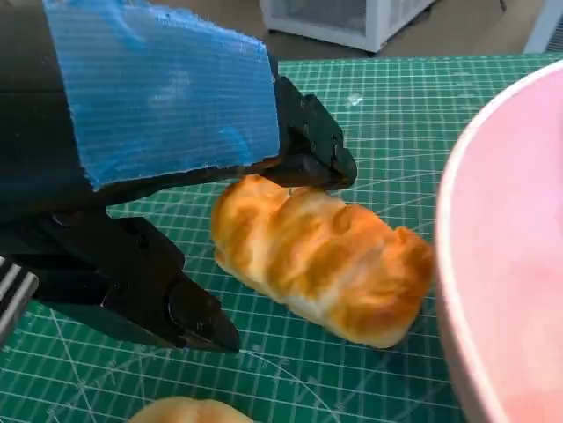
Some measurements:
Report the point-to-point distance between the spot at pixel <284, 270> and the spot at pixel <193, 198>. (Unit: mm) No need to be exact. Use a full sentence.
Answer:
Measured in 3D, the distance from the spot at pixel <284, 270> to the spot at pixel <193, 198> is 110 millimeters.
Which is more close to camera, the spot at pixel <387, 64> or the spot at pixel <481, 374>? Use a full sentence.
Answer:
Of the spot at pixel <387, 64> and the spot at pixel <481, 374>, the one in front from the camera's view is the spot at pixel <481, 374>.
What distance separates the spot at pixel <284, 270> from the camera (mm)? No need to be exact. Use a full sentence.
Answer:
By my estimate, the spot at pixel <284, 270> is 154 millimeters from the camera.
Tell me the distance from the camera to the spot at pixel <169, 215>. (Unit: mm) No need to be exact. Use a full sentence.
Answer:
The camera's distance to the spot at pixel <169, 215> comes out to 232 millimeters.
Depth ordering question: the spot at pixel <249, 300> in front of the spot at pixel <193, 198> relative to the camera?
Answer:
Yes.
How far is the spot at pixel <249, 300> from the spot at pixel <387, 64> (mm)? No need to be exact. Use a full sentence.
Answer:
Taking depth into account, the spot at pixel <249, 300> and the spot at pixel <387, 64> are 238 millimeters apart.
